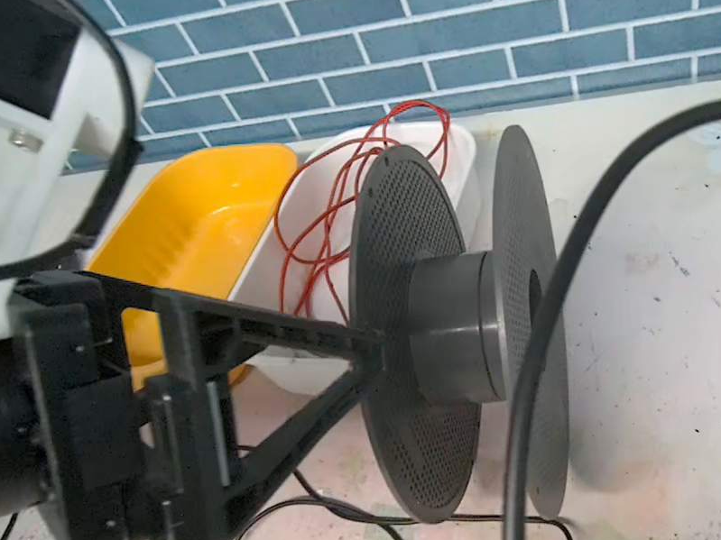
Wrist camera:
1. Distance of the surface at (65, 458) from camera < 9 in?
Yep.
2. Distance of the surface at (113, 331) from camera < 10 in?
Yep.
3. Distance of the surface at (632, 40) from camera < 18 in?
Nope.
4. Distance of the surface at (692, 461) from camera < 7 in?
Nope.
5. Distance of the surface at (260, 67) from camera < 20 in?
Nope.
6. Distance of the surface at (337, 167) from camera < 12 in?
Nope.
